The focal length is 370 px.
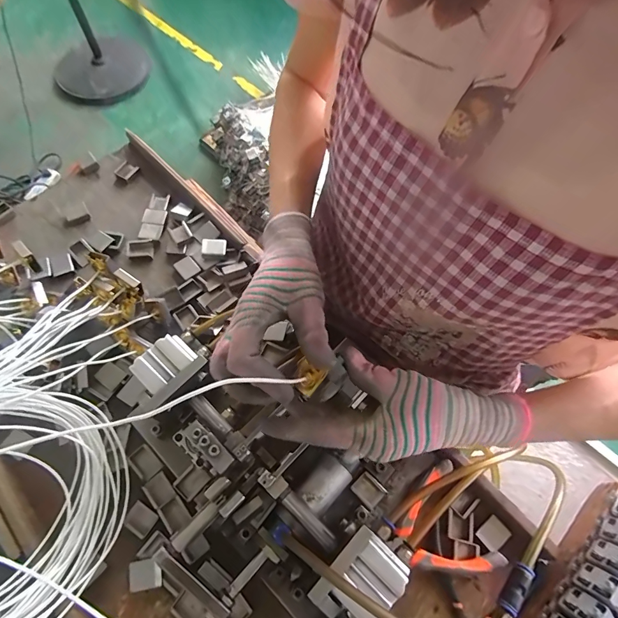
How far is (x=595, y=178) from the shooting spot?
183mm

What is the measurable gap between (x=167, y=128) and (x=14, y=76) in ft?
2.08

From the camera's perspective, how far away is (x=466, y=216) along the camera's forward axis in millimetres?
227

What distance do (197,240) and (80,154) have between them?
1521 mm

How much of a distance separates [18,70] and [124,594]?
2.11m

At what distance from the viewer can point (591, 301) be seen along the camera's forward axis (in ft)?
0.73

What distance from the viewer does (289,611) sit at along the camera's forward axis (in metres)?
0.33

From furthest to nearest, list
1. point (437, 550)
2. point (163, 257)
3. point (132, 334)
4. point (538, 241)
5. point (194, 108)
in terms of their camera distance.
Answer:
point (194, 108)
point (163, 257)
point (132, 334)
point (437, 550)
point (538, 241)

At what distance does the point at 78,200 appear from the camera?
54.4cm

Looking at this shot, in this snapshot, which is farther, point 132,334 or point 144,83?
point 144,83

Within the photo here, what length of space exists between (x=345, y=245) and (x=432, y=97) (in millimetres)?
124

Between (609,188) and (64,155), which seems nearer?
(609,188)

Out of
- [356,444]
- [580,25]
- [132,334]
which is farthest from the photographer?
[132,334]

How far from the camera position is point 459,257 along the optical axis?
0.793 feet

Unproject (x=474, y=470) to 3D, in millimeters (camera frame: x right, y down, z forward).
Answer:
(162, 162, 360)

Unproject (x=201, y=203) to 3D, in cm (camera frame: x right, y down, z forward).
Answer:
(-16.2, -15.4, 54.7)

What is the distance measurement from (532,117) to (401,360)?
8.40 inches

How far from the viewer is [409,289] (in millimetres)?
284

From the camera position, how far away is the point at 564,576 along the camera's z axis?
0.35 meters

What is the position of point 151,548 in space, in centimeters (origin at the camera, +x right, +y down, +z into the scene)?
(-16.3, 24.7, 34.6)

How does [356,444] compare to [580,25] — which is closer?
[580,25]

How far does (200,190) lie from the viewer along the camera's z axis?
1.830ft

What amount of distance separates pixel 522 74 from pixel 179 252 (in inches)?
16.94
